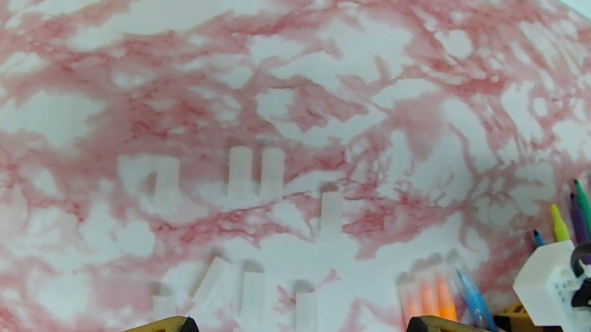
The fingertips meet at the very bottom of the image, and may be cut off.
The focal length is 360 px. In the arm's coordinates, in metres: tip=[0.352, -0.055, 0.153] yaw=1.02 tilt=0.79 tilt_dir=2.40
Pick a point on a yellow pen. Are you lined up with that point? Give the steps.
Yellow pen: at (562, 233)
Where the gripper would land if lowered vertically: (241, 291)
Gap right in the picture ≈ 0.327 m
Gap up in the picture ≈ 0.025 m
Picture right, in the arm's axes = (cos(yaw), sin(yaw)) = (cos(1.02), sin(1.02)) = (0.523, 0.852)
Picture up, in the arm's axes = (-sin(yaw), cos(yaw)) = (-0.852, 0.523)
Move = gap right × picture right + gap up × picture up = 0.327 × (0.523, 0.852) + 0.025 × (-0.852, 0.523) = (0.150, 0.292) m
Goal = tip + move = (0.352, -0.055) + (0.150, 0.292) = (0.502, 0.237) m
Length of the move = √(0.150² + 0.292²) = 0.328 m
Lined up (within 0.02 m)? 0.328 ≥ 0.02, so no
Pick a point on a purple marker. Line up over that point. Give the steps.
Purple marker: at (576, 212)
Where the gripper would land if lowered vertically: (241, 291)
Gap right in the picture ≈ 0.373 m
Gap up in the picture ≈ 0.047 m
Picture right, in the arm's axes = (cos(yaw), sin(yaw)) = (cos(1.02), sin(1.02)) = (0.523, 0.852)
Picture up, in the arm's axes = (-sin(yaw), cos(yaw)) = (-0.852, 0.523)
Move = gap right × picture right + gap up × picture up = 0.373 × (0.523, 0.852) + 0.047 × (-0.852, 0.523) = (0.155, 0.342) m
Goal = tip + move = (0.352, -0.055) + (0.155, 0.342) = (0.507, 0.287) m
Length of the move = √(0.155² + 0.342²) = 0.375 m
Lined up before the move (within 0.02 m)? 0.375 ≥ 0.02, so no
